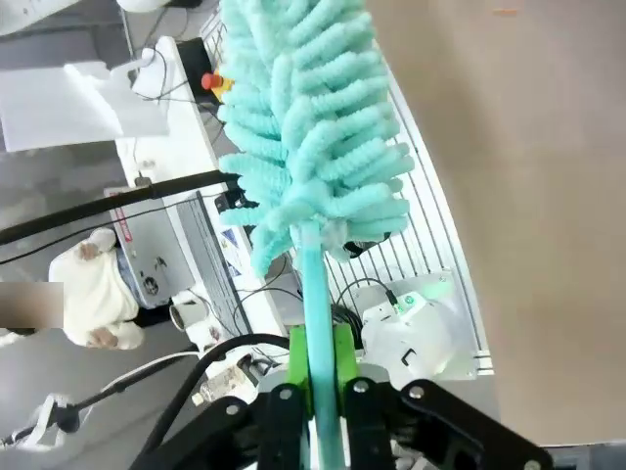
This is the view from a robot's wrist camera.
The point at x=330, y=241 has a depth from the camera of 12.7 centimeters.
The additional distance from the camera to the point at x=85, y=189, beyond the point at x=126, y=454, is 39.8 centimeters.
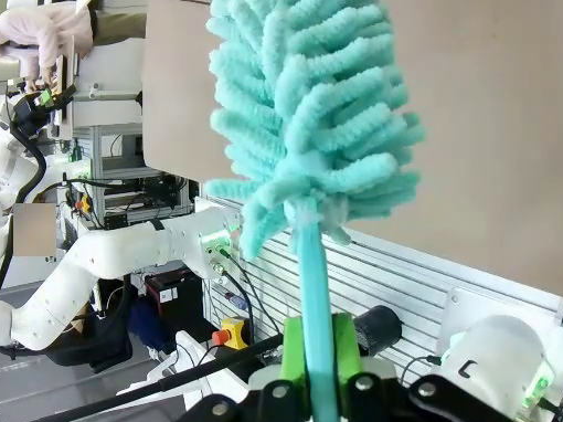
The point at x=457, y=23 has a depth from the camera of 38.7 centimeters.
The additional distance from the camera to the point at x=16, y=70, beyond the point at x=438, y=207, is 433.1 centimeters.
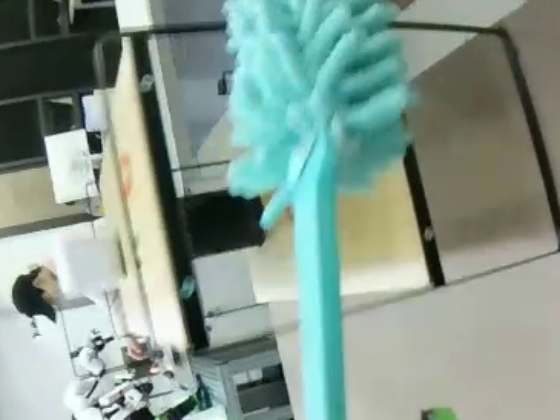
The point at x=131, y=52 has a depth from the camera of 34.3 centimeters.
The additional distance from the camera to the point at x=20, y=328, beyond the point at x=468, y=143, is 507.3 centimeters.
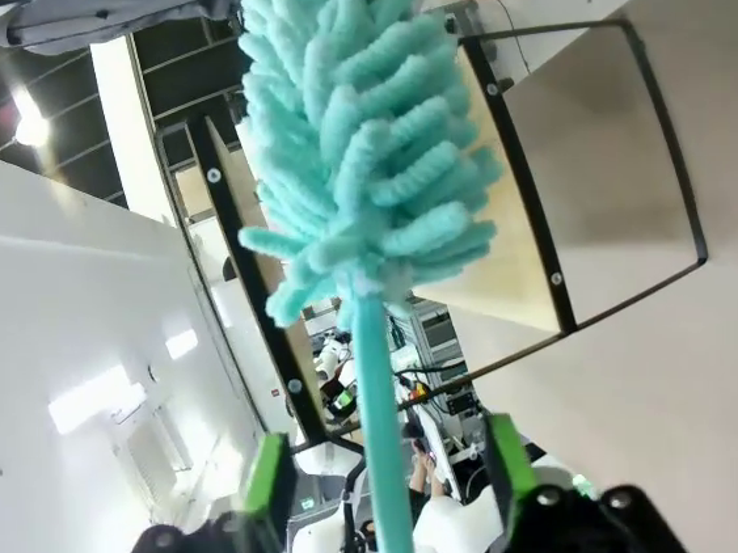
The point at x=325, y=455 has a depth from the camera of 102.1 centimeters.
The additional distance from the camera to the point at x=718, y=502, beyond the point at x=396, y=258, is 21.9 centimeters.
